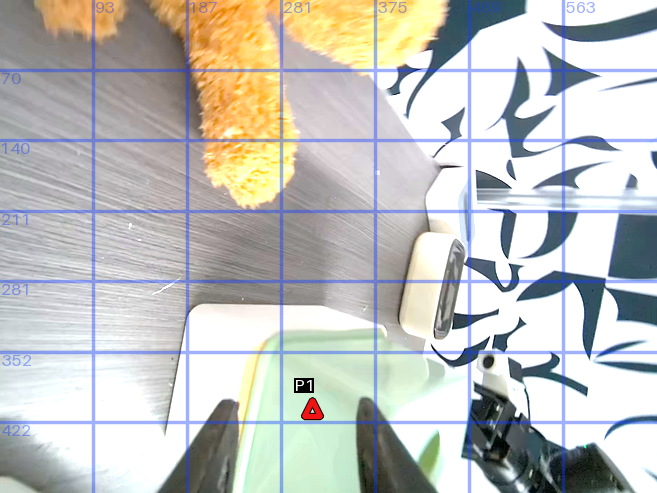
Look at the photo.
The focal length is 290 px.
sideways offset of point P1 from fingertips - Right by 1.3cm.
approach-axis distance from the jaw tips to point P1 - 5.5cm.
